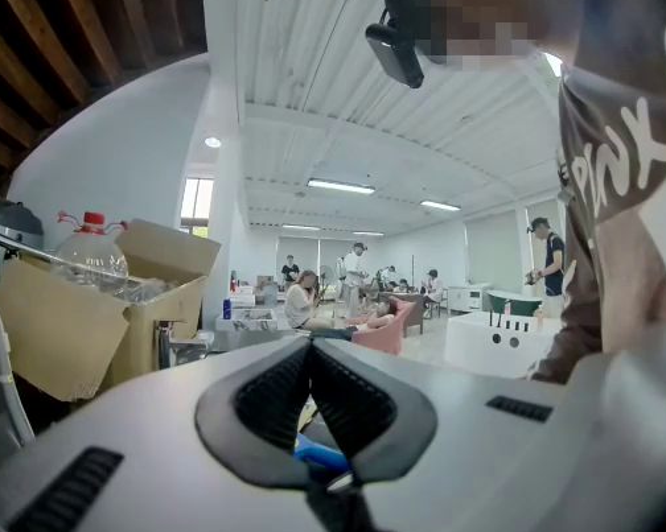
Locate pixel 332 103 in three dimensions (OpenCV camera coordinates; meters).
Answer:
(0.042, -1.753, 1.758)

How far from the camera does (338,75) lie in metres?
1.384

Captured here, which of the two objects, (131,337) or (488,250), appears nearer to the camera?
(131,337)

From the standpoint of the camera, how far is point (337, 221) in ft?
15.508

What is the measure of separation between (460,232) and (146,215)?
19.862ft

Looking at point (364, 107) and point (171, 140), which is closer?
point (171, 140)

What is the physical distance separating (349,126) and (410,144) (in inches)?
38.20

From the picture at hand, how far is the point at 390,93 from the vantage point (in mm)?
1592

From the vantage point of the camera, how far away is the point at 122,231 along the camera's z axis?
0.728 metres

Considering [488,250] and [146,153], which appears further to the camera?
[488,250]

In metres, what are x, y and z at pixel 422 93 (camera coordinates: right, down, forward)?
(0.990, -1.736, 1.558)

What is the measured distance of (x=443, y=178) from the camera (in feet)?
11.417

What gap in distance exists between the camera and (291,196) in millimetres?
4003

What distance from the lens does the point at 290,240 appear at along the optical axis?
4824 mm

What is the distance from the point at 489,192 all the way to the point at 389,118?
3.337m

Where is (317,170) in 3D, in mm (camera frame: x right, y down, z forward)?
(-239, -1658, 3224)

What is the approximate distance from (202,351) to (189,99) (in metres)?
1.648

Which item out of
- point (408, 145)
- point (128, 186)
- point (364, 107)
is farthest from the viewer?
point (408, 145)

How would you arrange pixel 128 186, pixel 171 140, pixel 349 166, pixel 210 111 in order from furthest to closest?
1. pixel 349 166
2. pixel 210 111
3. pixel 171 140
4. pixel 128 186

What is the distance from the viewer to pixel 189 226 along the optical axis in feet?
15.031

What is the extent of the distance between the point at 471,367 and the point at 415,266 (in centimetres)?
342.6

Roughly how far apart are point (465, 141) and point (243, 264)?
17.186ft

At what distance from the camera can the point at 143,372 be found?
365mm
